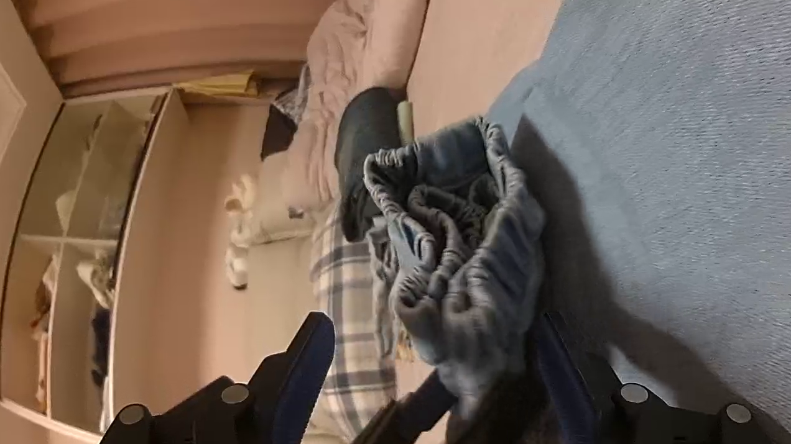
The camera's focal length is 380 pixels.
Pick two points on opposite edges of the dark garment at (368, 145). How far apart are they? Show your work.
True span ≈ 27.5 cm
Edge pixels: (352, 241), (378, 87)
Apparent span = √((378 - 352)² + (241 - 87)²) = 156 px
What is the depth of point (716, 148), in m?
0.082
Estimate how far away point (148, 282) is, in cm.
121.5
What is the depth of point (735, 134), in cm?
7.5
